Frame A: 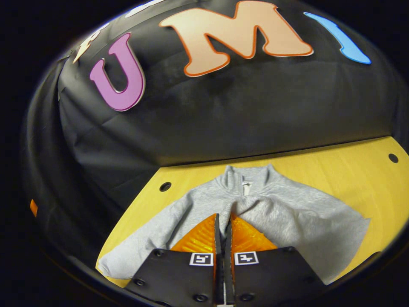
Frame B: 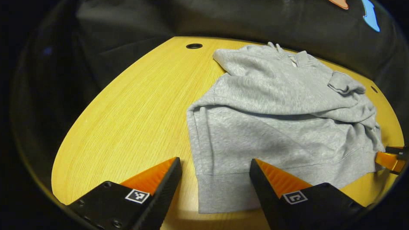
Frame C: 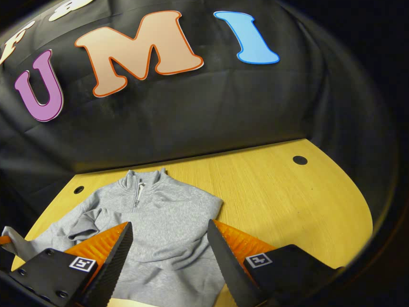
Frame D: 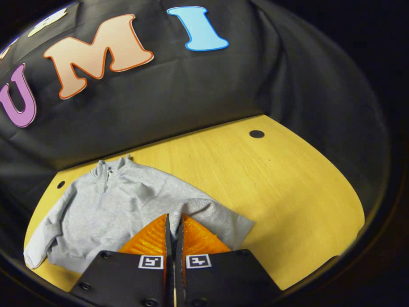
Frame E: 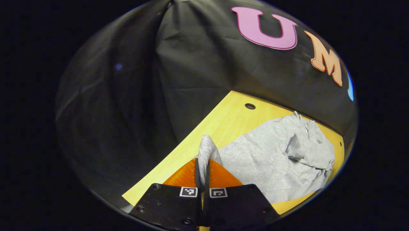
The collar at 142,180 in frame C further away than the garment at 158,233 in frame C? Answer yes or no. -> Yes.
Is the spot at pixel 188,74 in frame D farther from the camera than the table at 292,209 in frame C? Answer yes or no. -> Yes.
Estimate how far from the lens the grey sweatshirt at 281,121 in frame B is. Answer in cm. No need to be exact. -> About 17 centimeters.
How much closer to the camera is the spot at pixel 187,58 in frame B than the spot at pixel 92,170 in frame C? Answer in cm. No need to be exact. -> 23 centimeters.
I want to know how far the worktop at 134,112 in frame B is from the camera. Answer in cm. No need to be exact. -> About 21 centimeters.
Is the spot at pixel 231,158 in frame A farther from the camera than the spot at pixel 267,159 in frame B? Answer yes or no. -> Yes.
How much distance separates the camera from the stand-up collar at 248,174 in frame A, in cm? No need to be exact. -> About 39 centimeters.
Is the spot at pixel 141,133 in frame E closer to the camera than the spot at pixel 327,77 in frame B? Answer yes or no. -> No.
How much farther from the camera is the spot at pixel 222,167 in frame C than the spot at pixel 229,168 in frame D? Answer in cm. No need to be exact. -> 12 centimeters.
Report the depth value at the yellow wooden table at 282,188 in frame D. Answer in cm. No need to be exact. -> About 30 centimeters.
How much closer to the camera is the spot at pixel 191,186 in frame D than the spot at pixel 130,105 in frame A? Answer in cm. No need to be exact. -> 8 centimeters.
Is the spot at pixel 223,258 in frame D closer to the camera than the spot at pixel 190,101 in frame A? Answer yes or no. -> Yes.
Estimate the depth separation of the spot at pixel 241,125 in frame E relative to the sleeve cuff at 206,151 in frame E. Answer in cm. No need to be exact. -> About 20 centimeters.
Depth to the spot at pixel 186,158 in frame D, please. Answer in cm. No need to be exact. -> About 45 centimeters.
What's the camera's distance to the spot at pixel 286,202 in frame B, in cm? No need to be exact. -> About 6 centimeters.
